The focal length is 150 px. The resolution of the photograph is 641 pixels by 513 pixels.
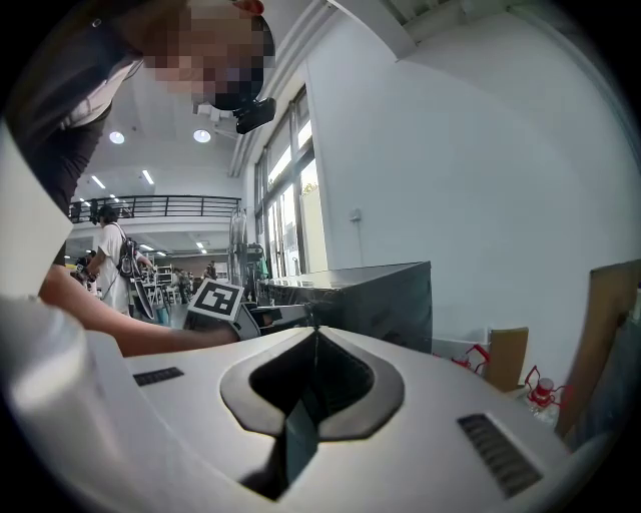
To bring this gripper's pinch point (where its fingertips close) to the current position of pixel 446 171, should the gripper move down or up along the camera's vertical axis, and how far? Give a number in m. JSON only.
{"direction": "up", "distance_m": 0.485}

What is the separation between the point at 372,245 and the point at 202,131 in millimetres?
5427

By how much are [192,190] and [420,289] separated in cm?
615.0

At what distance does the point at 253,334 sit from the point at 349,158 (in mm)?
1332

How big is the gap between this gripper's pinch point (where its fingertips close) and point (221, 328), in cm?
14.4

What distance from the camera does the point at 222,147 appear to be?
4177 mm

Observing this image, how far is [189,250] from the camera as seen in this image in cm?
507.3

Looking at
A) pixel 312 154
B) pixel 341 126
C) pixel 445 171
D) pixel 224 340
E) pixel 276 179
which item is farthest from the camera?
pixel 276 179

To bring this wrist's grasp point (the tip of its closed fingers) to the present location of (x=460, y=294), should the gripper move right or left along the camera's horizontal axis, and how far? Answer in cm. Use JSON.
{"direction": "right", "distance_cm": 71.5}

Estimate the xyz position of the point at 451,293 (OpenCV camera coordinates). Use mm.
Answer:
(678, 204, 634)

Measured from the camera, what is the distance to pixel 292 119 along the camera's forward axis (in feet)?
7.873

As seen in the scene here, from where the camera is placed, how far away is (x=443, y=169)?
613 mm

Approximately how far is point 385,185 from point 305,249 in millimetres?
1529

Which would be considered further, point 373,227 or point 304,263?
point 304,263

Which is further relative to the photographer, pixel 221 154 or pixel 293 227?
pixel 221 154

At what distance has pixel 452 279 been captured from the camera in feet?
2.075

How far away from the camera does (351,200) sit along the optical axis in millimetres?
1142

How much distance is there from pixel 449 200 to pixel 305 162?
2172 mm

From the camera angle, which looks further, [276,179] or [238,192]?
[238,192]

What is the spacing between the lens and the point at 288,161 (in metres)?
2.657

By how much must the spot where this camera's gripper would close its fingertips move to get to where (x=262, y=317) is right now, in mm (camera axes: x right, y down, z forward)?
(-83, 45, 110)

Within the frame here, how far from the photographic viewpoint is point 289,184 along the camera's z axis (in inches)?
103.16

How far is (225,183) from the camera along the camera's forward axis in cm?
466.0

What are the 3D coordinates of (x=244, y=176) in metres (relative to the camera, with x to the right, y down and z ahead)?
(-2.561, -2.596, 4.468)

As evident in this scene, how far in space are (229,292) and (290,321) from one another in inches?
4.26

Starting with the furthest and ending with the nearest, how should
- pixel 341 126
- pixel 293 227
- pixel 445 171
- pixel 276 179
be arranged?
pixel 276 179 → pixel 293 227 → pixel 341 126 → pixel 445 171

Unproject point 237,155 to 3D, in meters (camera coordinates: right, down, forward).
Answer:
(-2.724, -3.218, 4.091)
